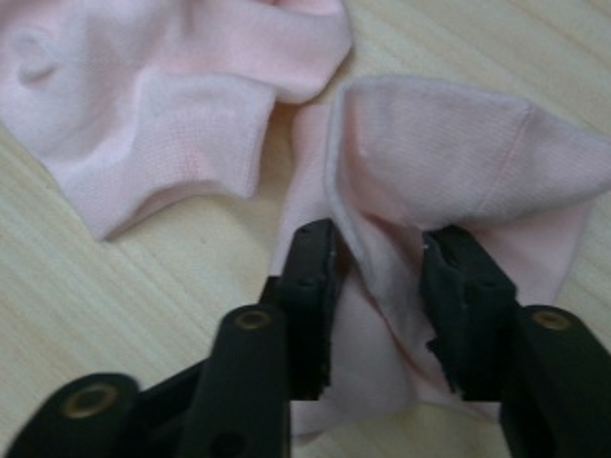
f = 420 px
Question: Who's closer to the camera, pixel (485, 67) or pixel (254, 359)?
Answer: pixel (254, 359)

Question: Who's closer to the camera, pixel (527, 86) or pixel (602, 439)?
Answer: pixel (602, 439)

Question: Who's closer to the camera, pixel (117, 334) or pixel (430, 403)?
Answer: pixel (430, 403)

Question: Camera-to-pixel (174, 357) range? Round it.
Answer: around 13 centimeters

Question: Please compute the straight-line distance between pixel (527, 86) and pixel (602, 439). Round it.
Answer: around 10 centimeters

